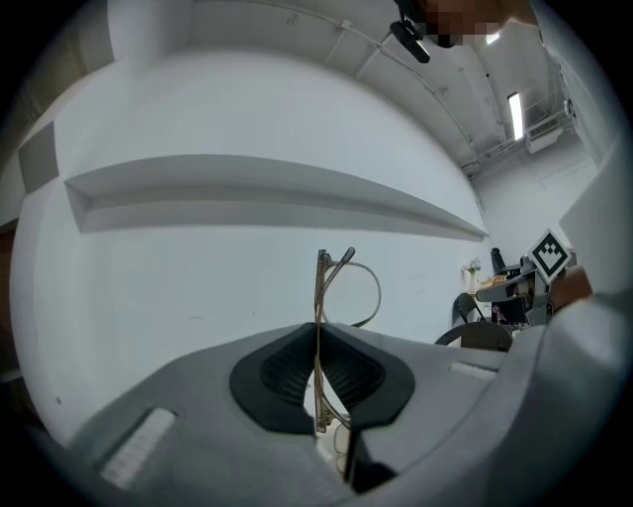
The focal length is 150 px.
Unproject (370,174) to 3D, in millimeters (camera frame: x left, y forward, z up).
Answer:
(-229, 570, 324)

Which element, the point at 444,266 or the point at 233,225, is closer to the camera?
the point at 233,225

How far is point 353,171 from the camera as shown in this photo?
0.528m

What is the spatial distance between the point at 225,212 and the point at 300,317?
45.0 cm

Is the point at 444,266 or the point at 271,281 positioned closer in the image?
the point at 271,281

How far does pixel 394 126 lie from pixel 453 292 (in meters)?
1.528

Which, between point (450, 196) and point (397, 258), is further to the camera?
point (450, 196)

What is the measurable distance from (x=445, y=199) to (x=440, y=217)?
159 millimetres

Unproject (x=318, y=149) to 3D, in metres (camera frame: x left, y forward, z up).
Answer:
(-0.010, 0.486, 0.376)

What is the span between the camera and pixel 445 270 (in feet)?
3.373

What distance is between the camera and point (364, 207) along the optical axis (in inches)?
29.24

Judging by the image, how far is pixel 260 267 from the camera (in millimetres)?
478

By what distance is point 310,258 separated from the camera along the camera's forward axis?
1.828ft

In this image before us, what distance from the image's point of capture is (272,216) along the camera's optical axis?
533 mm

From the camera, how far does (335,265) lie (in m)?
0.587

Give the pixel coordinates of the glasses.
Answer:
(345, 288)

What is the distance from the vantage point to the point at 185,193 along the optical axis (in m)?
0.413

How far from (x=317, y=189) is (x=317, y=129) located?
0.852 feet
